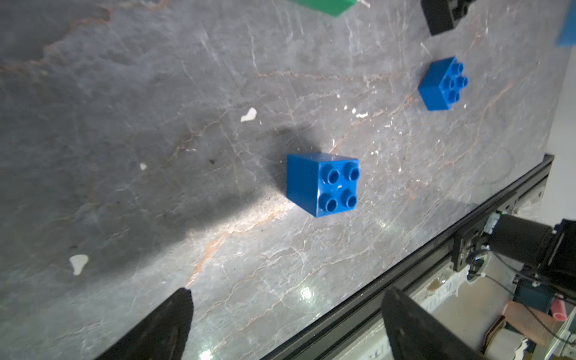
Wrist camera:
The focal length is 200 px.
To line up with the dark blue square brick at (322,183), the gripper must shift right.
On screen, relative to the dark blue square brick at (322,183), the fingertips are lower.
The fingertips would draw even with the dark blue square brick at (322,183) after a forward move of 4 cm.
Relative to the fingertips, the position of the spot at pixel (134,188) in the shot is higher.
